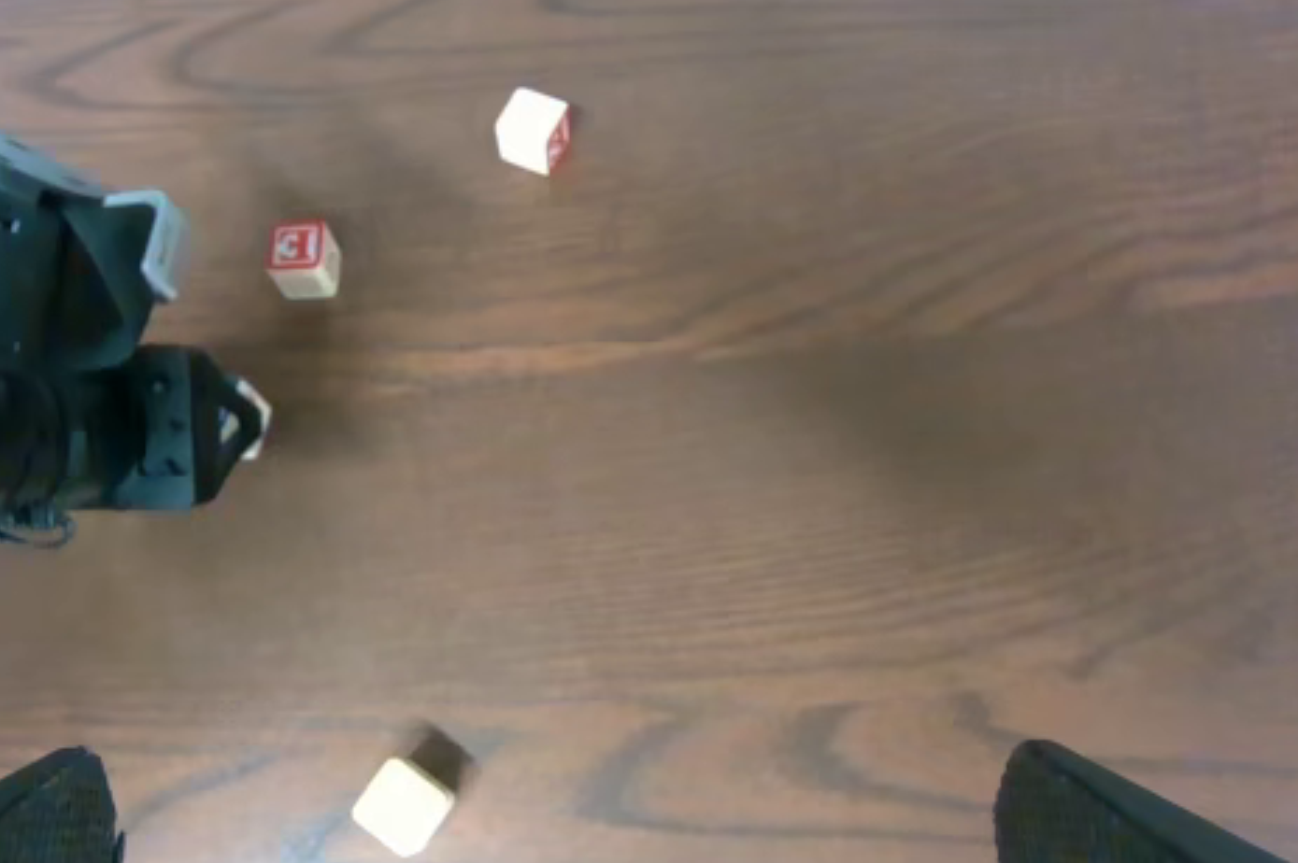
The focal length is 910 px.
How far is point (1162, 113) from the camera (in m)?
0.50
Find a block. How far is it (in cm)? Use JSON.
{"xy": [534, 121], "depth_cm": 49.4}
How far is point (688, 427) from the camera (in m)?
0.46
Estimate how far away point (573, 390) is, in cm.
47.6
